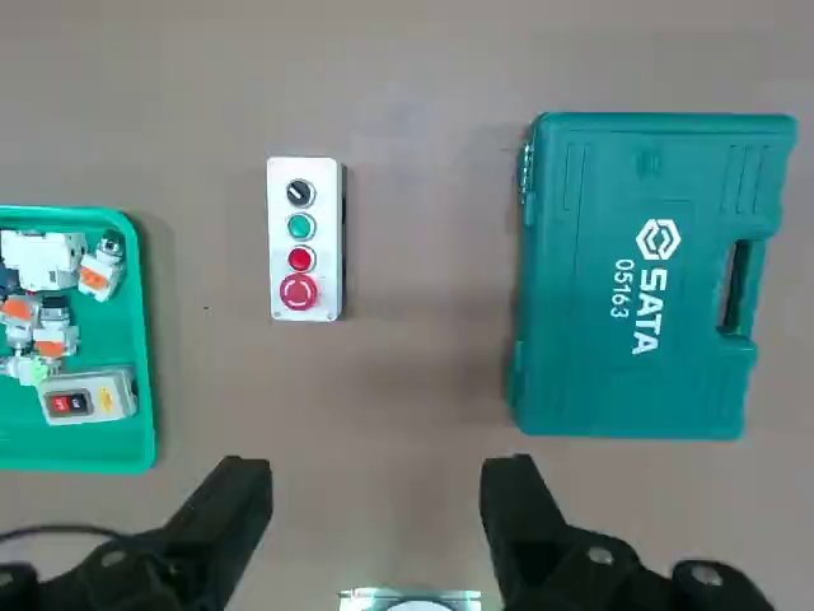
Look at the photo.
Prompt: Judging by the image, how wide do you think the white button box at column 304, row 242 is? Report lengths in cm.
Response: Something like 7.7 centimeters.

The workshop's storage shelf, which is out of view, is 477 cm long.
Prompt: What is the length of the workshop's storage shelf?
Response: The storage shelf is 477 cm long.

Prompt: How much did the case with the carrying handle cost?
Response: The photo doesn't show what the case cost, so I can't tell.

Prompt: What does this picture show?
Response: A gripper's black fingers are above a plain surface holding a tray of electrical parts, a push-button control box and a closed tool case.

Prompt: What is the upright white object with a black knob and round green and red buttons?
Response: A push-button control box

